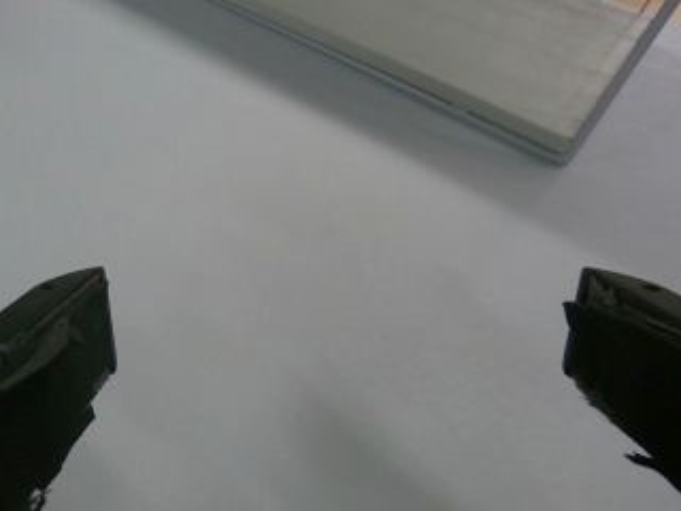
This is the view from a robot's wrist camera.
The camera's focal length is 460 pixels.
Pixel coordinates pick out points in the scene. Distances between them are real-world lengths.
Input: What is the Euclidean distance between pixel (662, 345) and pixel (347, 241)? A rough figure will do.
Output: 0.14 metres
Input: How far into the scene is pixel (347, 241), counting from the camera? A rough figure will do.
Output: 0.20 metres
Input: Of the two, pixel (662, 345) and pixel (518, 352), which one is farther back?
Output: pixel (518, 352)
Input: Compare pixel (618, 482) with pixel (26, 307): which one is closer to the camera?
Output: pixel (26, 307)
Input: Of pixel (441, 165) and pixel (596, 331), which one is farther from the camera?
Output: pixel (441, 165)
